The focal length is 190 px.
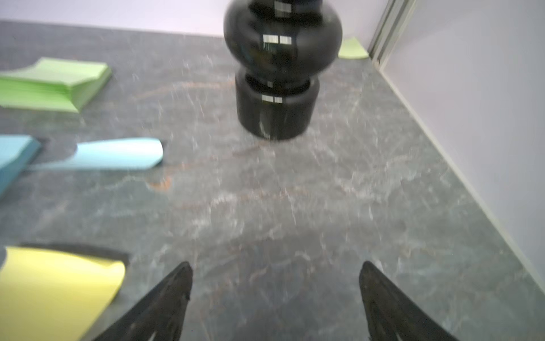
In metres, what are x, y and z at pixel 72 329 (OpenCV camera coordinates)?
(-0.114, 0.087, 0.108)

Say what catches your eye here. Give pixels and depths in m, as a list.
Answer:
- black vase [276, 109]: 0.182 m

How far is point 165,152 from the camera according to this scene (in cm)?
19.1

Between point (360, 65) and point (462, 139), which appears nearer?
point (462, 139)

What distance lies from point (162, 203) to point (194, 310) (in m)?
0.081

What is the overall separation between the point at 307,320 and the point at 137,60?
36.4cm

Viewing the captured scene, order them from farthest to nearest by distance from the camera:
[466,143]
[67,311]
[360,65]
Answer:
1. [360,65]
2. [466,143]
3. [67,311]

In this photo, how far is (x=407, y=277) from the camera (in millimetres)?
146

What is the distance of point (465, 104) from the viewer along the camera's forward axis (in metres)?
0.241

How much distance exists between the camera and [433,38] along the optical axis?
0.942 feet

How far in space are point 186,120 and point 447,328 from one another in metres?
0.282

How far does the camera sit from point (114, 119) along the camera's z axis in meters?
0.209

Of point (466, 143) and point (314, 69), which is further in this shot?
point (466, 143)

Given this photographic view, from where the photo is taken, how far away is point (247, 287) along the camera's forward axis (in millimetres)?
132

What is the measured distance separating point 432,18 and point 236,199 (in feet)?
1.262

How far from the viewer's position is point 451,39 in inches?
10.37

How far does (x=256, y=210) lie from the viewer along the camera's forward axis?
0.542ft

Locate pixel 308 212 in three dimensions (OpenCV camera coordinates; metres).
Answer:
(0.030, 0.039, 0.169)
